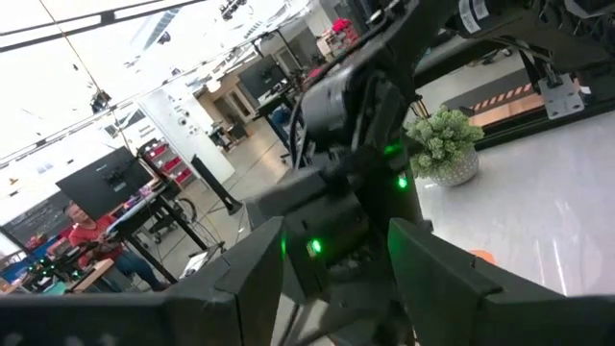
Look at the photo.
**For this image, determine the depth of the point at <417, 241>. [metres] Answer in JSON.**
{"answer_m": 0.08}

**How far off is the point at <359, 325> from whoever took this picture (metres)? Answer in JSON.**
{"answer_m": 0.22}

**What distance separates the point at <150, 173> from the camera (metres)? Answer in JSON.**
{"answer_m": 3.17}

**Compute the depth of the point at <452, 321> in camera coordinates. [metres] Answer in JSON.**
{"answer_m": 0.07}

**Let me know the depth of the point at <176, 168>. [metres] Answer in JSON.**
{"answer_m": 4.85}

